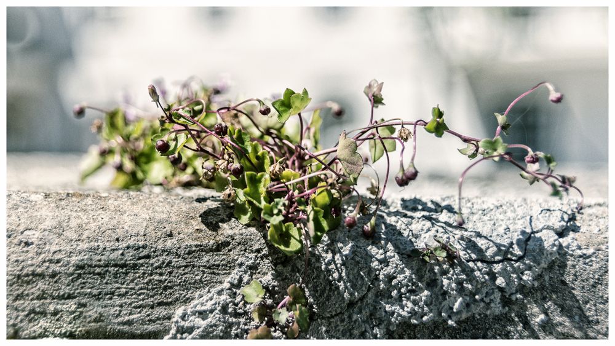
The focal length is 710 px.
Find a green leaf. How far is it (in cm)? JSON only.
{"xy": [349, 155], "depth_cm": 31.4}
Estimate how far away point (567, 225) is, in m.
0.347
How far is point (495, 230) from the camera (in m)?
0.341
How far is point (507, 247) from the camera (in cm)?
33.3
